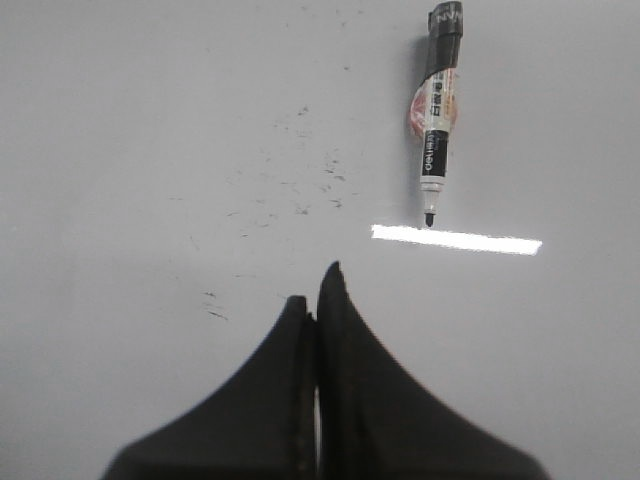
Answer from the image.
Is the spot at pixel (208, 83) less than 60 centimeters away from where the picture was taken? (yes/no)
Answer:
Yes
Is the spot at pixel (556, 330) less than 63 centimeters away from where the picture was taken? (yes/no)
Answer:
Yes
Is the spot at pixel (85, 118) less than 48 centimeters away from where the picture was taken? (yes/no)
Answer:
Yes
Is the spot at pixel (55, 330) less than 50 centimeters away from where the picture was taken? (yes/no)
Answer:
Yes
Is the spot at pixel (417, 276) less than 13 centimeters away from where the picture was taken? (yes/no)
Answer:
No
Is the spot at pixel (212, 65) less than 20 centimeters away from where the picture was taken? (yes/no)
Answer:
No
